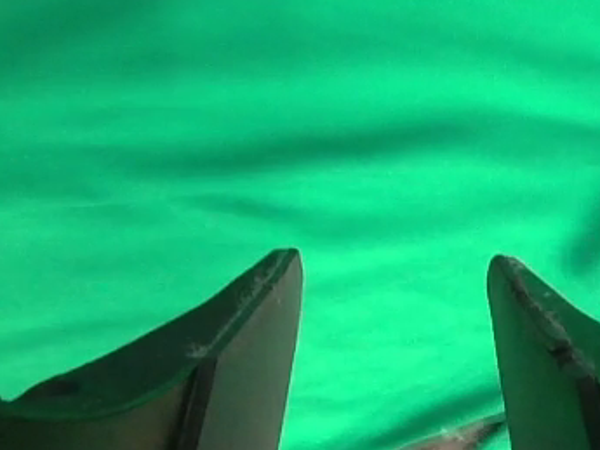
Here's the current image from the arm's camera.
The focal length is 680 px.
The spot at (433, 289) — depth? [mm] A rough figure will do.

306

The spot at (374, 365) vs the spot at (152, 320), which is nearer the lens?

spot at (152, 320)

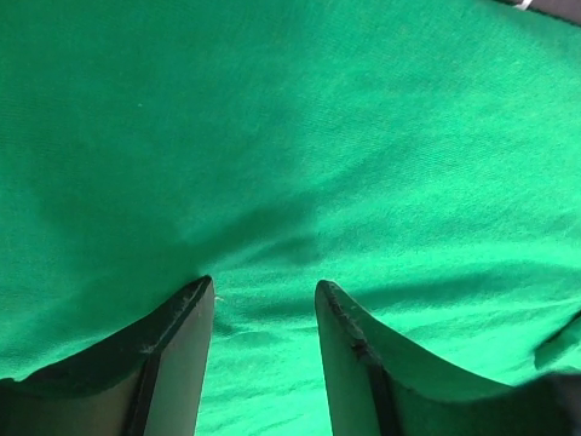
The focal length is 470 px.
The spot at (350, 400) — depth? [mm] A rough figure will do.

102

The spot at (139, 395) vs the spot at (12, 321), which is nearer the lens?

spot at (139, 395)

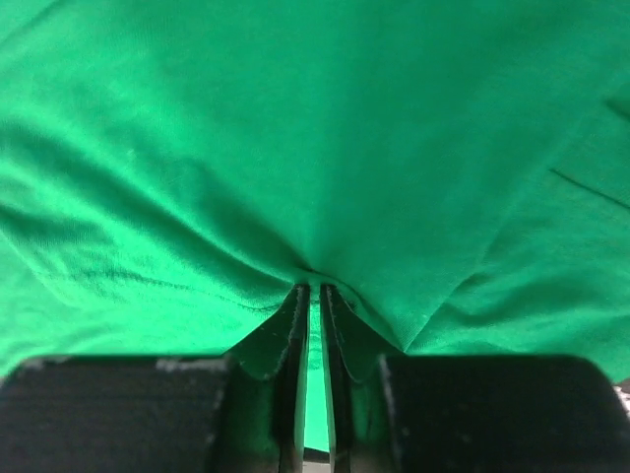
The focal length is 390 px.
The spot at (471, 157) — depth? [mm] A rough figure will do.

98

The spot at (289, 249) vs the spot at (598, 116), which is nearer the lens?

spot at (598, 116)

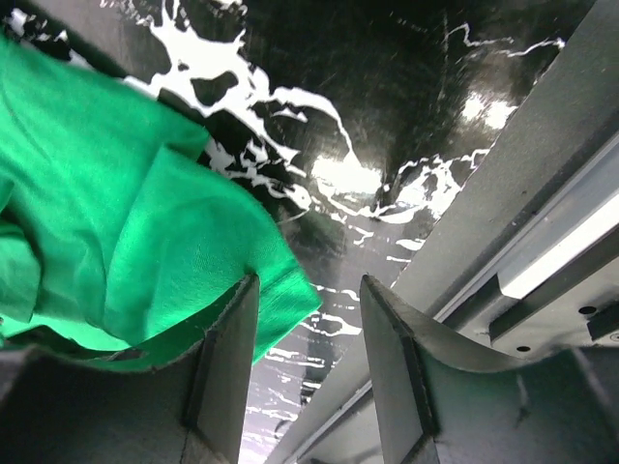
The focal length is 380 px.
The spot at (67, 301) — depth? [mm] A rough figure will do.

232

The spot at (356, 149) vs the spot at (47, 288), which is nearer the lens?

spot at (356, 149)

